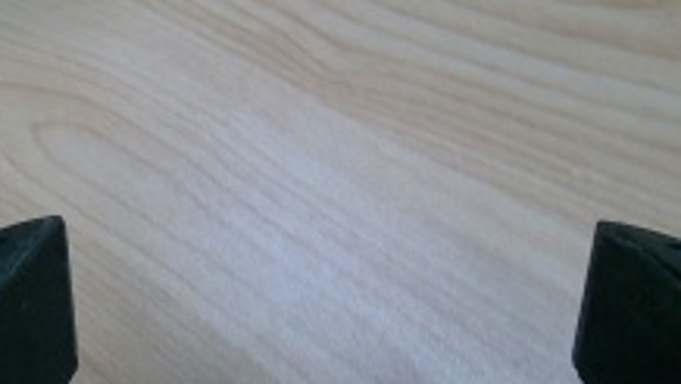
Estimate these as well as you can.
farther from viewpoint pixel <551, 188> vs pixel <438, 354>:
pixel <551, 188>
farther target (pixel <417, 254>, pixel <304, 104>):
pixel <304, 104>
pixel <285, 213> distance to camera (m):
0.145
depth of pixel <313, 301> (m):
0.133
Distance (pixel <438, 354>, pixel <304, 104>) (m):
0.068
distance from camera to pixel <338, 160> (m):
0.153
